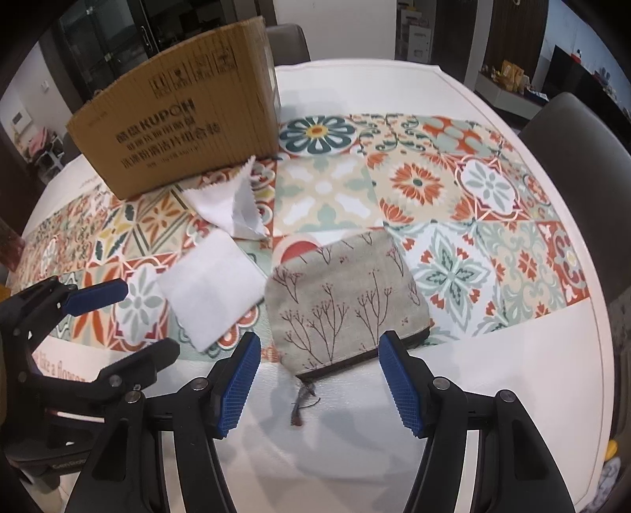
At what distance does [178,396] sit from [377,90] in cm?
43.8

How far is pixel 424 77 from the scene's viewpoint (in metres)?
0.346

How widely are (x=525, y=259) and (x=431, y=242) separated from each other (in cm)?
10.3

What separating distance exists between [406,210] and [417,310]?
9.2 centimetres

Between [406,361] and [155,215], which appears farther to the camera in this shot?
[155,215]

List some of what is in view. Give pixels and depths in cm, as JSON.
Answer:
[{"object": "folded white towel", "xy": [213, 287], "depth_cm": 17.5}, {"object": "patterned mat", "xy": [492, 236], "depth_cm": 17.9}, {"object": "brown cardboard box", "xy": [177, 122], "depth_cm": 17.1}, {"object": "round white table", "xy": [492, 374], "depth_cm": 13.3}]

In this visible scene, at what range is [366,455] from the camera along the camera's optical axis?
0.122m

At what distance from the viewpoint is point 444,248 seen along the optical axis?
0.178 metres

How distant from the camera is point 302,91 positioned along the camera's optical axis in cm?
32.1

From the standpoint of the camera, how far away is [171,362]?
0.116 m

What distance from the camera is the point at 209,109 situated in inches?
6.64

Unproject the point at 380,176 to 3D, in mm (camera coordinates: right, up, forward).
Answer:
(59, 92, 215)

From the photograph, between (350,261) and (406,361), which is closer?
(406,361)

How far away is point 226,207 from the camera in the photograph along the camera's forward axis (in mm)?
200

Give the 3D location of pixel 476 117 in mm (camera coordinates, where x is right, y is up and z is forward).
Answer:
(252, 248, 270)

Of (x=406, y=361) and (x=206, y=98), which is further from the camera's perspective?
(x=206, y=98)

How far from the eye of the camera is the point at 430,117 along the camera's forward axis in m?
0.265

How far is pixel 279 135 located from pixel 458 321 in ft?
0.892
